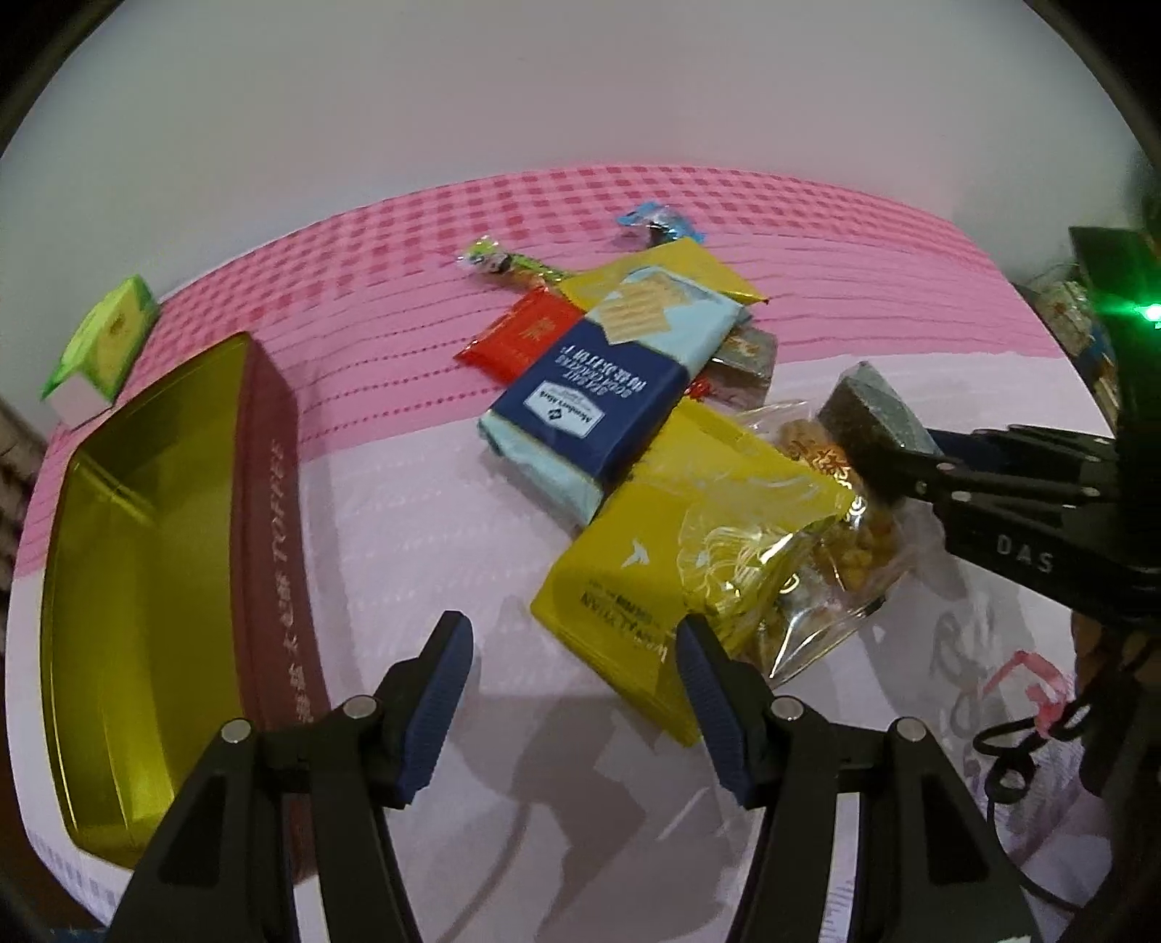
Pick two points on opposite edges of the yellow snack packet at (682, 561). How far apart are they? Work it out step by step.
True span: about 6.2 cm
Edge pixels: (602, 508), (762, 614)
Span in the image = sqrt((762 - 602)^2 + (614 - 508)^2) = 192 px
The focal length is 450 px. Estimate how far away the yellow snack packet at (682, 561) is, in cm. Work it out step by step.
Distance from the camera = focal length * true span / span in the image = 450 * 6.2 / 192 = 14.5 cm
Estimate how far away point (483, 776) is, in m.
0.129
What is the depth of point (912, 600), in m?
0.150
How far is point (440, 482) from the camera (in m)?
0.181
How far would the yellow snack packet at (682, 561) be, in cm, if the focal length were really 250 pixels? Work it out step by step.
Distance from the camera = focal length * true span / span in the image = 250 * 6.2 / 192 = 8.1 cm
